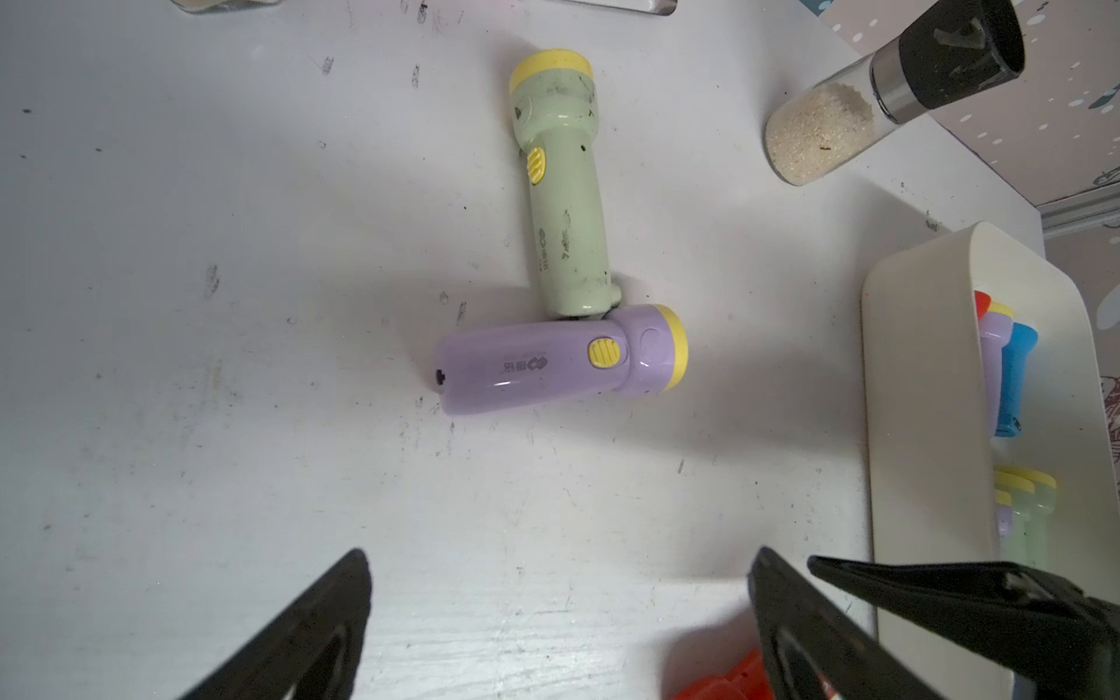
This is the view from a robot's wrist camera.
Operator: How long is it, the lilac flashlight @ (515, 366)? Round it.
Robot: About 5 inches
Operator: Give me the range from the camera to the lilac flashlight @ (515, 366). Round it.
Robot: About 6 inches
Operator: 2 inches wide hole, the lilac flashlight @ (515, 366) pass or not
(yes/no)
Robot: Yes
